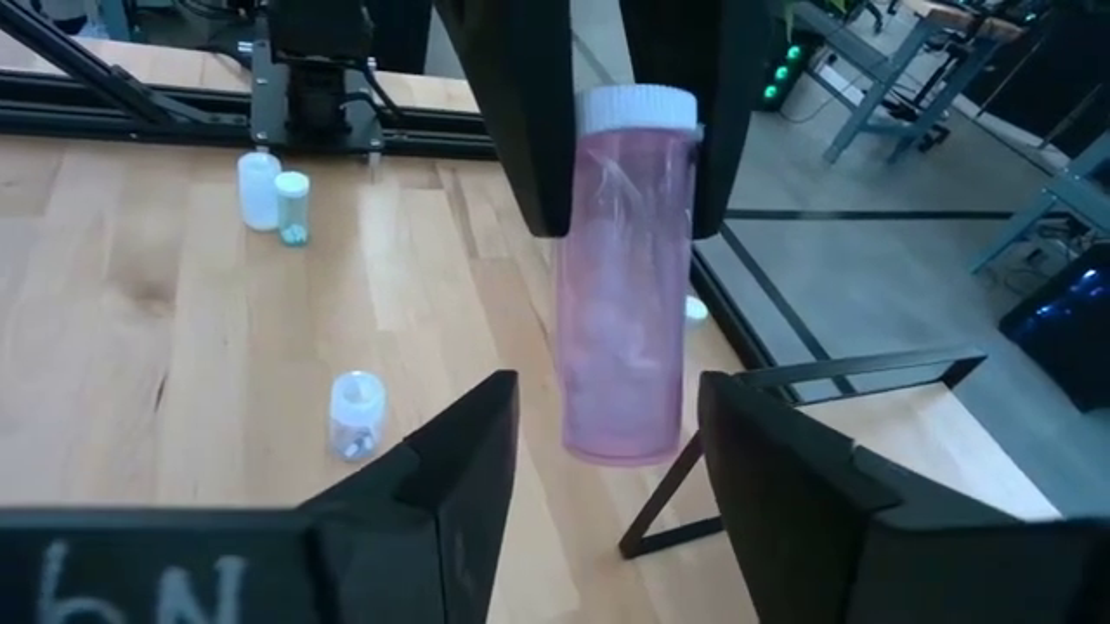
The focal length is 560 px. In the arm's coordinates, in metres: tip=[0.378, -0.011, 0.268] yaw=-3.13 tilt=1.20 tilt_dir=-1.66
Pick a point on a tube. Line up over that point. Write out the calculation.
Tube: pixel (621, 286)
Where the gripper would land: (609, 401)
Error right in the picture ~ -0.007 m (measured parallel to the ground, though from here the point appears right of the landing spot)
Error up in the picture ~ 0.002 m
Picture right, in the arm's axes = (cos(yaw), sin(yaw)) = (cos(-3.13), sin(-3.13)) = (-1.000, -0.012)
Picture up, in the arm's axes = (-sin(yaw), cos(yaw)) = (0.012, -1.000)
Move = error right * picture right + error up * picture up = -0.007 * (-1.000, -0.012) + 0.002 * (0.012, -1.000) = (0.007, -0.002) m
New position = tip + move = (0.378, -0.011) + (0.007, -0.002) = (0.385, -0.013) m
Length of the move = sqrt(0.007**2 + (-0.002)**2) = 0.007 m
Already lined up (within 0.02 m)? 0.007 < 0.02, so yes
